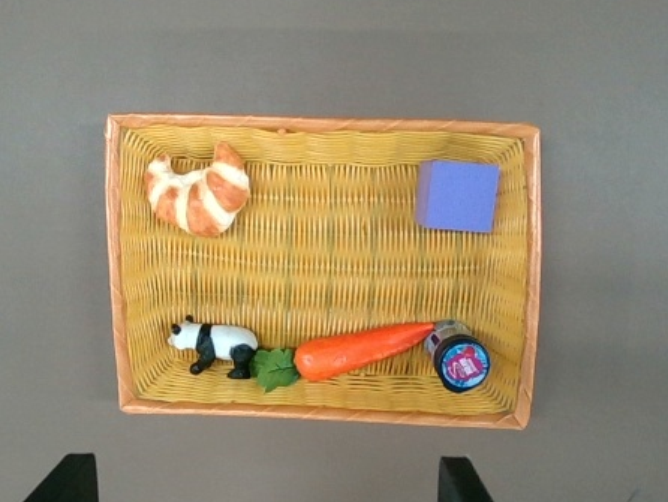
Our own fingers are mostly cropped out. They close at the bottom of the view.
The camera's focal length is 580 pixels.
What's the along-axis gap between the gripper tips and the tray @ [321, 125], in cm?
37.5 cm.

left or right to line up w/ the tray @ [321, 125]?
Right.

